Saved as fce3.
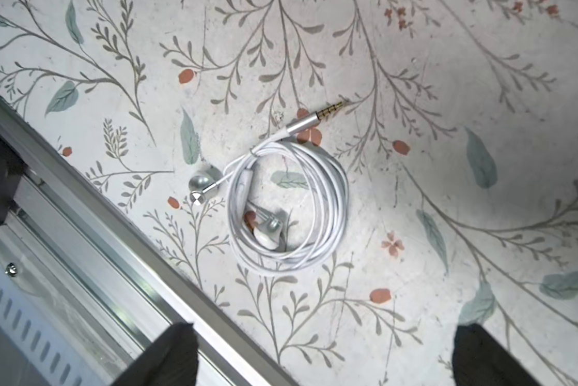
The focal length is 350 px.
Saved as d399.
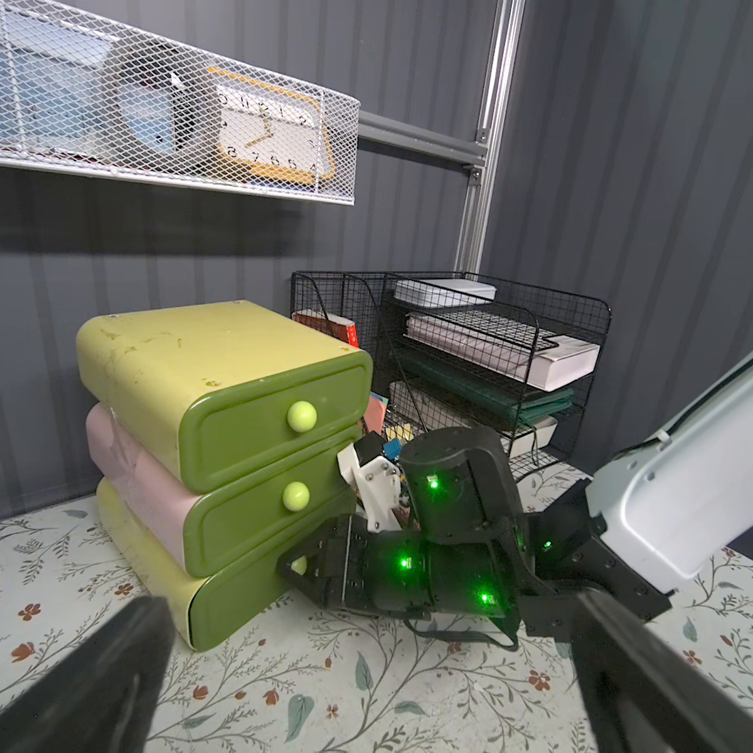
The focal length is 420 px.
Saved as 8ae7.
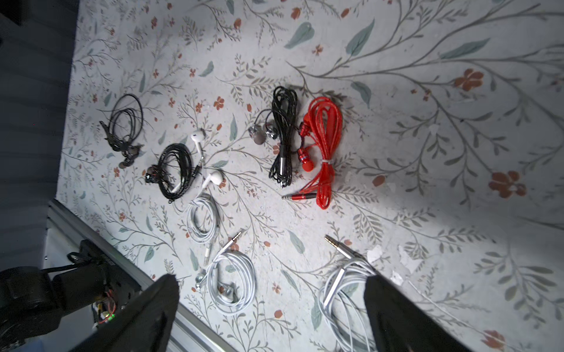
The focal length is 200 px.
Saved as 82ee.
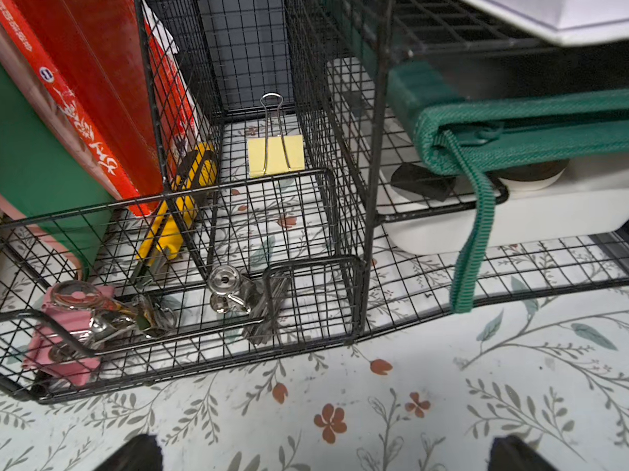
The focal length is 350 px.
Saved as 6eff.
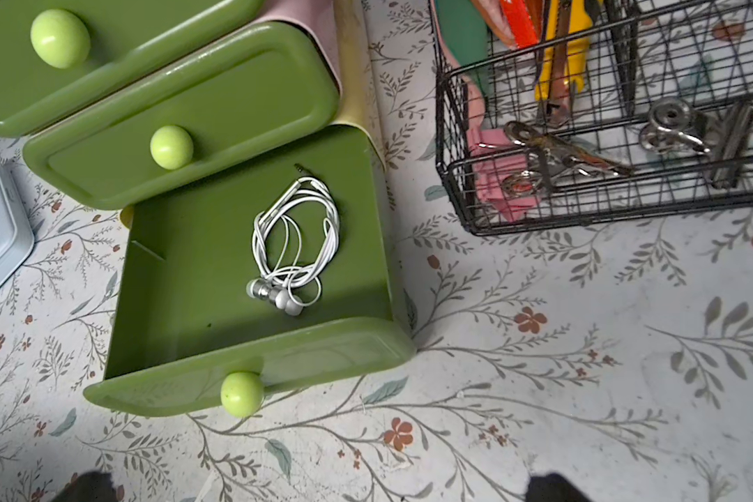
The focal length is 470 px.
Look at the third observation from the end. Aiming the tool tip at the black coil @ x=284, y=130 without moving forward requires nine millimetres right and thirty-two millimetres up.
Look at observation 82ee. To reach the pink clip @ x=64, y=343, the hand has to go left.
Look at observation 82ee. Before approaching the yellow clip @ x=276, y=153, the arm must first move fifty millimetres left and twenty-four millimetres up.
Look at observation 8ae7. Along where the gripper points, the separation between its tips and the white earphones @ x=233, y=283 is one hundred millimetres.
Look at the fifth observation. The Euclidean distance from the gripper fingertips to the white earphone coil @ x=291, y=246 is two hundred forty-nine millimetres.
